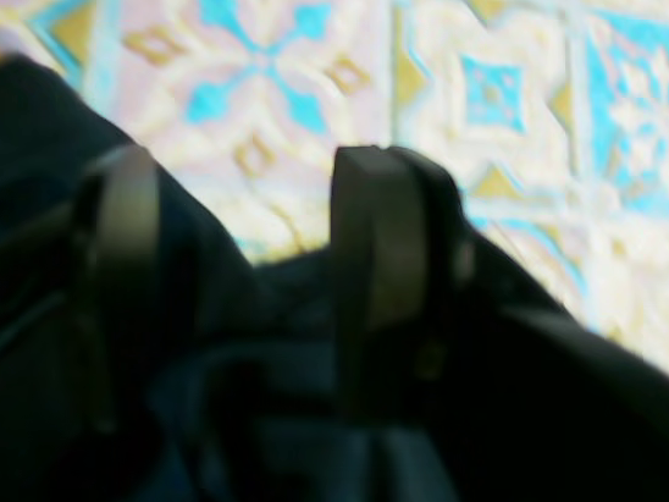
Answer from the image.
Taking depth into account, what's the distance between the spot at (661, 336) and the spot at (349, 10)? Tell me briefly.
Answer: The vector from the spot at (661, 336) to the spot at (349, 10) has a length of 16.6cm.
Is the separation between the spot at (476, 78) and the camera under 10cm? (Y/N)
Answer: N
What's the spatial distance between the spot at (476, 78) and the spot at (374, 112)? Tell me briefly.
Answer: As the crow flies, the spot at (476, 78) to the spot at (374, 112) is 4.7cm.
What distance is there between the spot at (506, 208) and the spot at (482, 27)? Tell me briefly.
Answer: The distance separating the spot at (506, 208) and the spot at (482, 27) is roughly 6.7cm.
